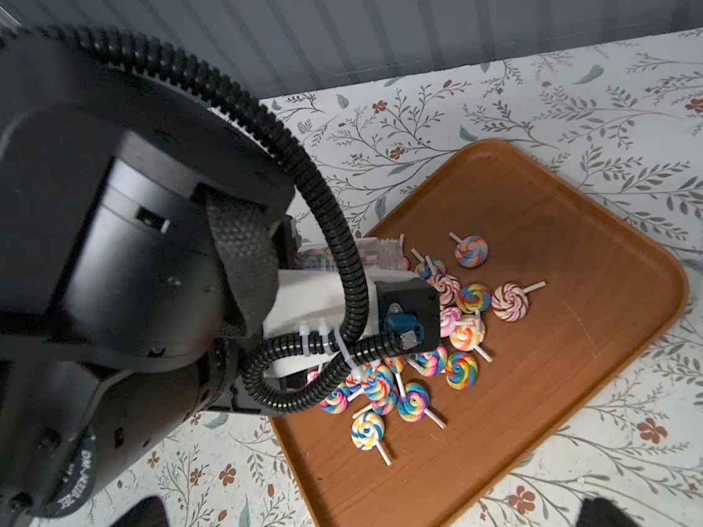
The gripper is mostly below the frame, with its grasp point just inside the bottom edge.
Seen from the wrist camera, the brown tray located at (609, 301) is offset from the fingertips by 6.3 inches right.
The gripper's remaining advance to be level with the brown tray is 7.8 inches.
